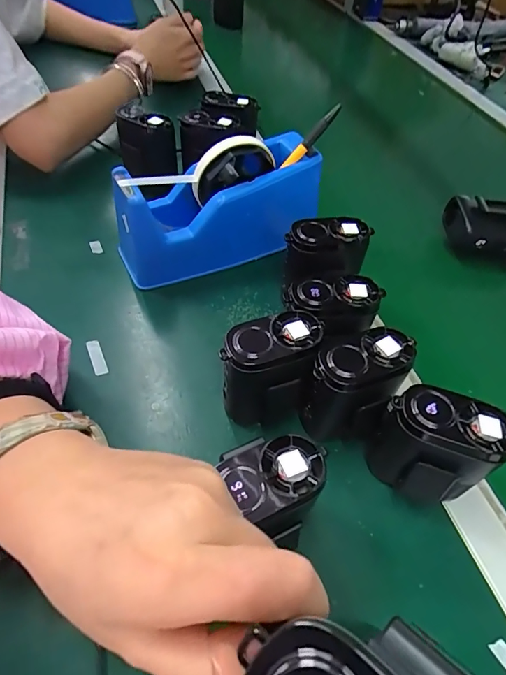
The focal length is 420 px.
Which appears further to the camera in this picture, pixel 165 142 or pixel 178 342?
pixel 165 142

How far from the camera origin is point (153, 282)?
1.359 feet

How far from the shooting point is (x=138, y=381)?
1.129ft

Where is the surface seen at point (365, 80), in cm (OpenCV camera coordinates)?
(32.9, -75.3, 124.5)

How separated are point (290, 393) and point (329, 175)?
1.43 m

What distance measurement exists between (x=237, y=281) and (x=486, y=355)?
0.93m

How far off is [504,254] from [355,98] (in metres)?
1.05

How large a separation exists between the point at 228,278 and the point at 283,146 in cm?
14.9

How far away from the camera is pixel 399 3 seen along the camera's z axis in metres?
1.23

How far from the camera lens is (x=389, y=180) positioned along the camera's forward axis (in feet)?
5.00

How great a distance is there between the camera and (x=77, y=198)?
51.8 cm

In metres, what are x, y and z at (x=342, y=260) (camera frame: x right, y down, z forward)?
(0.076, -0.065, 0.361)

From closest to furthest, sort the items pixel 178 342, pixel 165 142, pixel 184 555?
pixel 184 555
pixel 178 342
pixel 165 142

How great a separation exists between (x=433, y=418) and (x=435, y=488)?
5.5 centimetres

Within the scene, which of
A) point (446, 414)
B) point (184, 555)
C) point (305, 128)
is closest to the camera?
point (184, 555)

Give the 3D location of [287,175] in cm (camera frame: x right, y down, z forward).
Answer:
(3.3, -15.5, 40.7)

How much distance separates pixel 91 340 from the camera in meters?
0.37

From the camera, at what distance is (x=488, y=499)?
0.994 feet

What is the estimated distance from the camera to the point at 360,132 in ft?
4.63

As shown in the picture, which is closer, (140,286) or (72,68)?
(140,286)

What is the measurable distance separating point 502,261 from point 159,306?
1.252ft

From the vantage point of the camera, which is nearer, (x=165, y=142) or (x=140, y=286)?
(x=140, y=286)

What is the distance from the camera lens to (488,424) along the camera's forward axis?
0.814ft
